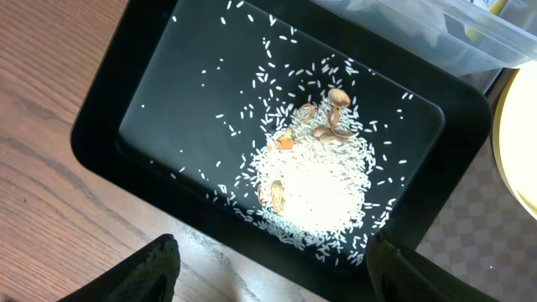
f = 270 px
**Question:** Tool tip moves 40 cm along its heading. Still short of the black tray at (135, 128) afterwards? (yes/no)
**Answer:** No

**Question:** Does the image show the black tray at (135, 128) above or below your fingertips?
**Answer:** Above

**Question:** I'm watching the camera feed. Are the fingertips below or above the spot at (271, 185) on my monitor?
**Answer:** Below

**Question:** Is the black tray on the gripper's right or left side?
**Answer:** Left

